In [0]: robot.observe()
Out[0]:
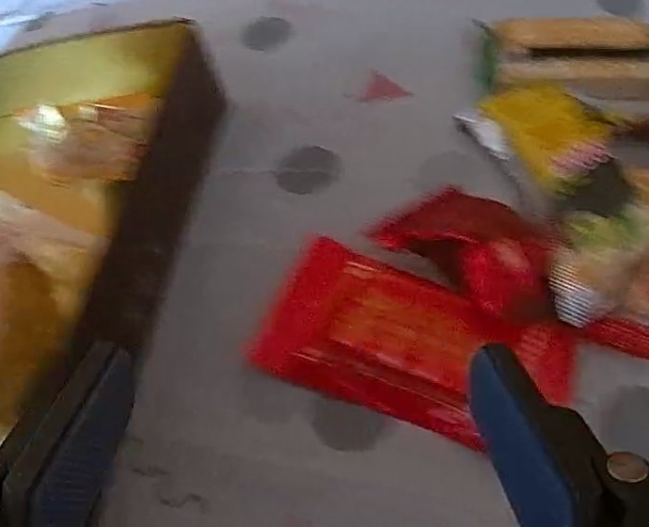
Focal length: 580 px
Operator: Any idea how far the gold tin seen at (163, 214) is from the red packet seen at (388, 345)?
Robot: My estimate is 0.112m.
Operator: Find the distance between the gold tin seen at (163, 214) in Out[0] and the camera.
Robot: Maybe 0.242m.
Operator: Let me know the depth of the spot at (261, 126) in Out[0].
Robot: The depth is 0.298m.
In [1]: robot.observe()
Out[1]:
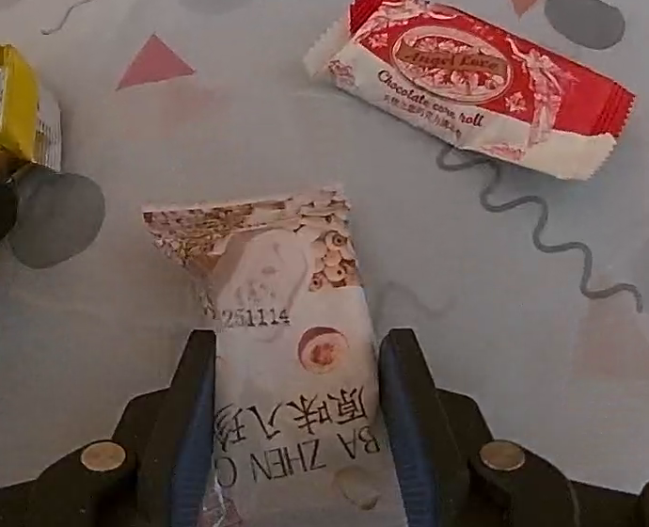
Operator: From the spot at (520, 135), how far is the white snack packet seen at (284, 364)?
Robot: roughly 0.085m
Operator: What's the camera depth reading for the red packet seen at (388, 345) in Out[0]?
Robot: I'd estimate 0.203m.
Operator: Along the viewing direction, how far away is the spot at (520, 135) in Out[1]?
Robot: It's about 0.144m away.
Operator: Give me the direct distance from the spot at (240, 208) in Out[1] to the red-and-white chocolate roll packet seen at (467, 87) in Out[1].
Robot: Approximately 0.069m.
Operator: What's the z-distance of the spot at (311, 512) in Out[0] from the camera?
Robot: 0.189m, roughly.
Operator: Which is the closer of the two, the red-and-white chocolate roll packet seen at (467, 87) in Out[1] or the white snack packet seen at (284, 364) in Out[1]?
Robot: The white snack packet is the nearer one.
